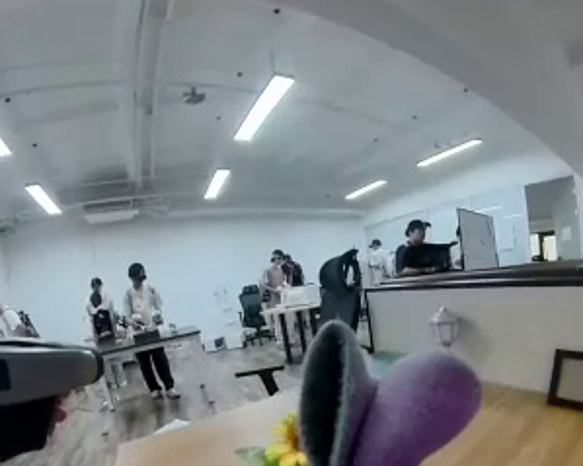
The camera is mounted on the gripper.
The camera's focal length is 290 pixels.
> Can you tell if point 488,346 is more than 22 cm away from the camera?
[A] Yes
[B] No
[A] Yes
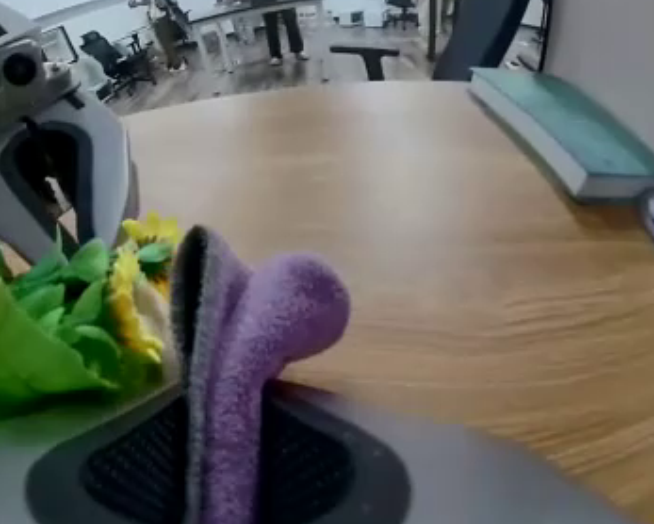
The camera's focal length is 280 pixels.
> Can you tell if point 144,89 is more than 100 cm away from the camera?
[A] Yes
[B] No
[A] Yes
